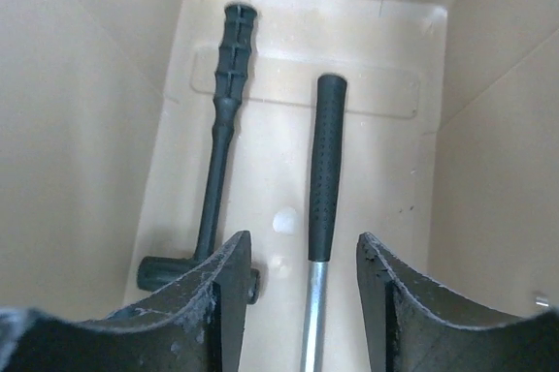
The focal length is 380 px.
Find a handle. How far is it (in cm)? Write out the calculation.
Position in the image: (331, 84)
Opposite edges: (318, 260), (332, 75)
Size in the image = √((332 - 318)² + (260 - 75)²) = 186 px
Real size ≈ 12.5 cm
Depth = focal length × real size / size in the image = 380 × 12.5 / 186 = 25.5 cm
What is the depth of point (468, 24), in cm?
23.6
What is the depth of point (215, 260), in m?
0.113
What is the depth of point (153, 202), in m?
0.252
